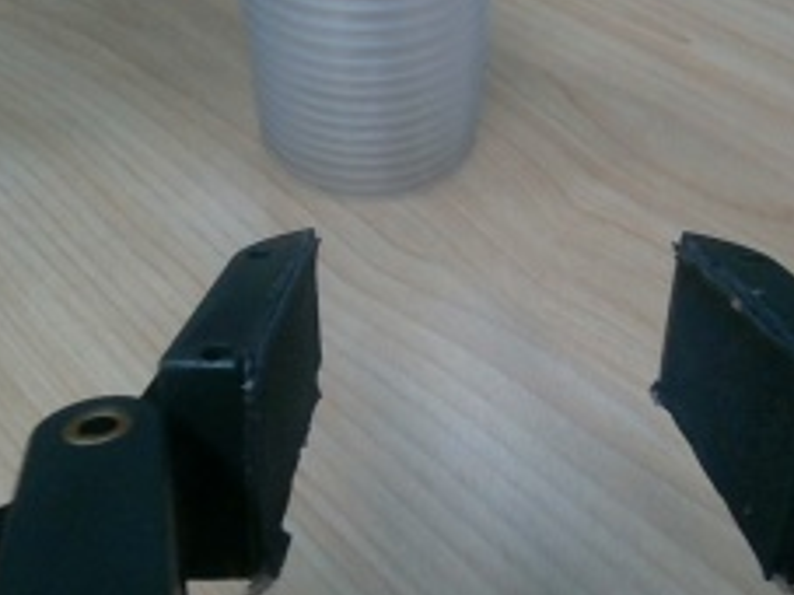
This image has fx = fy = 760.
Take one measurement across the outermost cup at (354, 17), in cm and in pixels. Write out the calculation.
Physical size ≈ 6.5 cm
Opposite edges: (243, 17), (487, 17)
Apparent size = 487 - 243 = 244 px
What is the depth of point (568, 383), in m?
0.192
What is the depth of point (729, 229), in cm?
22.9
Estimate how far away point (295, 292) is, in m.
0.088
